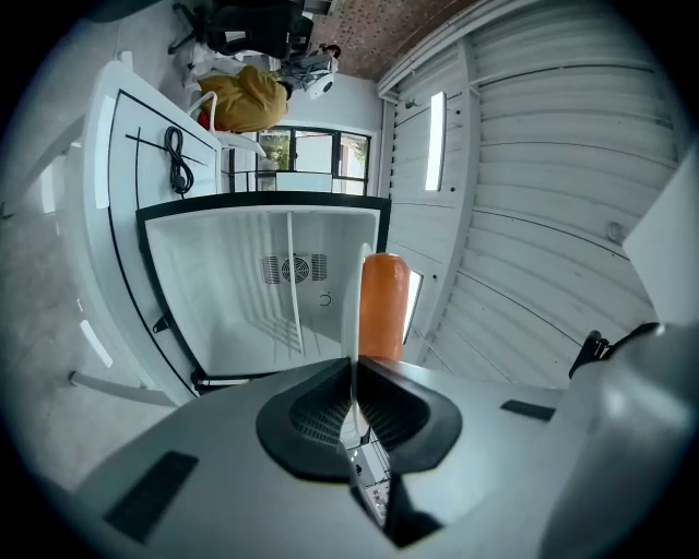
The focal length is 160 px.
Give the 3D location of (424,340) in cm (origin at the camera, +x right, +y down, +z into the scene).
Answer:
(105.7, 90.0, 218.3)

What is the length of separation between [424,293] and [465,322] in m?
0.760

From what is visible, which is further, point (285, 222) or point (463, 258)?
point (463, 258)

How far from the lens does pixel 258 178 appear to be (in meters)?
2.427

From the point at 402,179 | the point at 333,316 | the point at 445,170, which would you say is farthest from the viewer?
the point at 402,179

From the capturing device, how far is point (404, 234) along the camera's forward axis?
2.690 meters

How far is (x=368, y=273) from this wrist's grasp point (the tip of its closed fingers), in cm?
5.9

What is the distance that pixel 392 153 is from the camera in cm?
266.8

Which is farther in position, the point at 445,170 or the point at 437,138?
the point at 445,170

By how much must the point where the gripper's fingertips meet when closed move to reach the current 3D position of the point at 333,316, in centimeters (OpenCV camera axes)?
(-6.7, 8.0, 45.2)

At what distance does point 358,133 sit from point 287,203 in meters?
3.630

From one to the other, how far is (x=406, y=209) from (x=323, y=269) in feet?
8.339

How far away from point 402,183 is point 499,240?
1910 mm

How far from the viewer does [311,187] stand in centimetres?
239.8

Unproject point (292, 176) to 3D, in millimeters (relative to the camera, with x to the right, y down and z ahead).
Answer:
(-903, -1567, 2239)

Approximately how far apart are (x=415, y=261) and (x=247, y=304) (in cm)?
247.5

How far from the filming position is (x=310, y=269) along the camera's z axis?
1.624 feet

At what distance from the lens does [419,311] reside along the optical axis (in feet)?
7.837

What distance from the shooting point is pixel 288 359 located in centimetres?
38.7

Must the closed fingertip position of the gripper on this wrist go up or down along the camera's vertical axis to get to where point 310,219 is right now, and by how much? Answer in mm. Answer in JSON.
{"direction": "up", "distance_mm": 213}

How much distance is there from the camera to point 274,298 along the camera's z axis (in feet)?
1.630

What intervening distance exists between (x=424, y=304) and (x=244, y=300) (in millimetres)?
2370

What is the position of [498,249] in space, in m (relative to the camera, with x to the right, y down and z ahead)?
(1.437, -0.276, 1.283)

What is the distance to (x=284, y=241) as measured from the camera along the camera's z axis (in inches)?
17.30

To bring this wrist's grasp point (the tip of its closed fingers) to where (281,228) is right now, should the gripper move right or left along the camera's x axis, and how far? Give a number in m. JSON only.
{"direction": "left", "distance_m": 0.198}

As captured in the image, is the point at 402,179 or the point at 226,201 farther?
the point at 402,179

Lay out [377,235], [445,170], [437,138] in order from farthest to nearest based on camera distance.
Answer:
[445,170] > [437,138] > [377,235]
